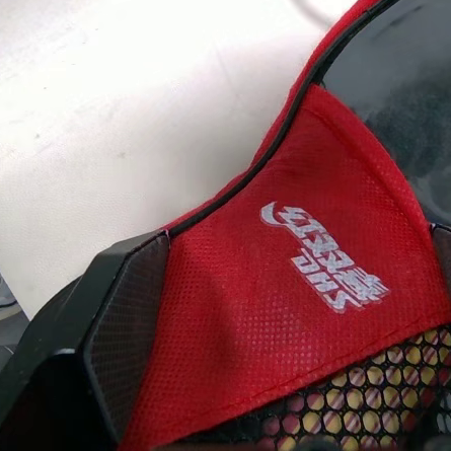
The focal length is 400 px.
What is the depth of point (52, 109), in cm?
15.2
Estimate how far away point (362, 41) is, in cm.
13.2
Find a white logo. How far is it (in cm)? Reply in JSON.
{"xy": [340, 283], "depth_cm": 9.3}
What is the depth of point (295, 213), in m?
0.107
